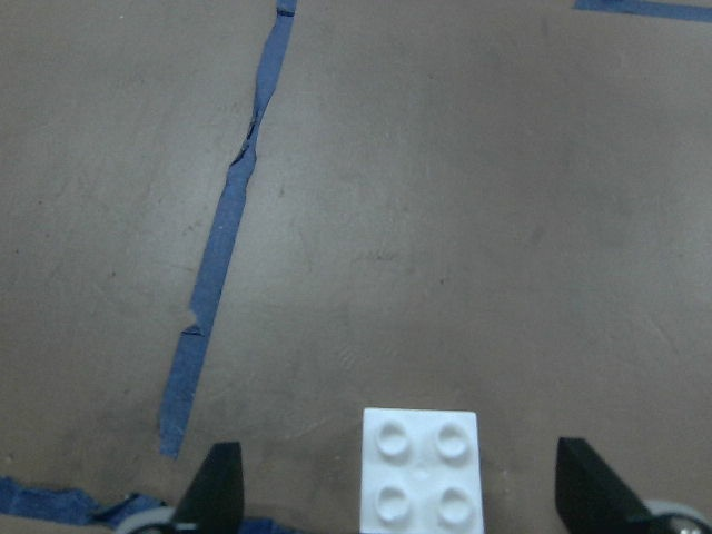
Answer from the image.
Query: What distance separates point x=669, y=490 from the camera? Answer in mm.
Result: approx. 155mm
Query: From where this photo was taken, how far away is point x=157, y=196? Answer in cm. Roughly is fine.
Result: approx. 20cm
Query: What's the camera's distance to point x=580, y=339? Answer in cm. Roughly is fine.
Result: approx. 17cm
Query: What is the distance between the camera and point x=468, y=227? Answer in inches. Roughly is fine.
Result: approx. 8in
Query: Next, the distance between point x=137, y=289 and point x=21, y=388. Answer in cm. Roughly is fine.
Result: approx. 5cm
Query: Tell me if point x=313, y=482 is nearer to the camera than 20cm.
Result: yes
